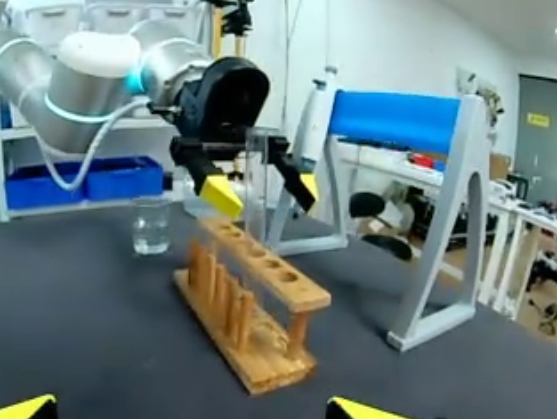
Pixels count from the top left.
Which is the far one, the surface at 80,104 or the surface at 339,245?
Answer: The surface at 339,245.
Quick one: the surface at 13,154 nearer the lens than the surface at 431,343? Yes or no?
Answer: No.
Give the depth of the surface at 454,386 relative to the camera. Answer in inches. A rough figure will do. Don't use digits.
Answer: Twelve inches.
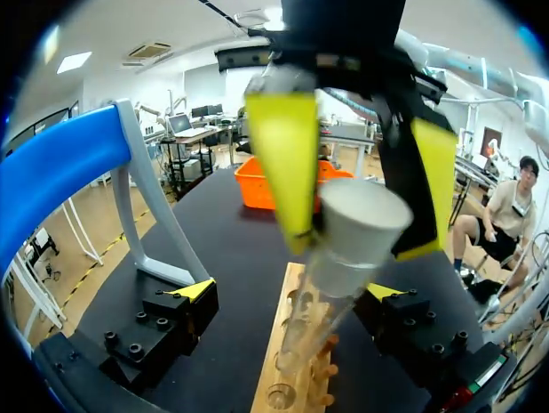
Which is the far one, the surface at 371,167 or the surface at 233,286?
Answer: The surface at 371,167.
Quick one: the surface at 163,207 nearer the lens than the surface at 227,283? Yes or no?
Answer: Yes.
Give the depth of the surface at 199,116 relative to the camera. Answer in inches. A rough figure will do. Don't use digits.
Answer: One hundred ninety-nine inches.
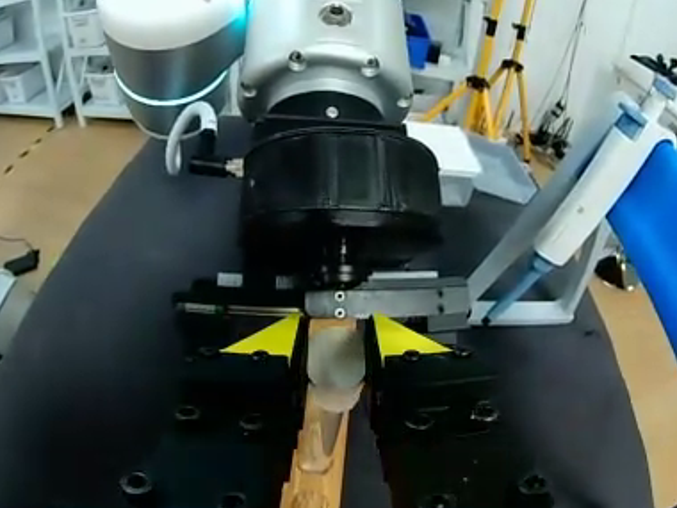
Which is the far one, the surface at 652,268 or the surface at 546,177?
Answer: The surface at 546,177.
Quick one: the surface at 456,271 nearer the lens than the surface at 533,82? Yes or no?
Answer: Yes.
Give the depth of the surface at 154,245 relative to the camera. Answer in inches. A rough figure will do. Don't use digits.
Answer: Seventeen inches.
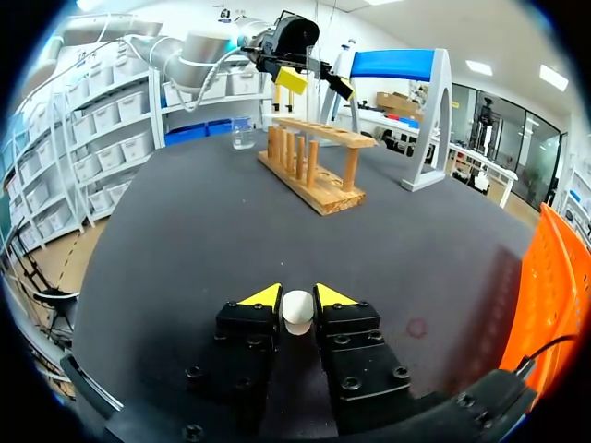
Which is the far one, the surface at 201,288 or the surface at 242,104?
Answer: The surface at 242,104.
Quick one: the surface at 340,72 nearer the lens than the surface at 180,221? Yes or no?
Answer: No.
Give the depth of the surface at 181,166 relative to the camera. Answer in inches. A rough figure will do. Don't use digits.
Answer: Fifteen inches.
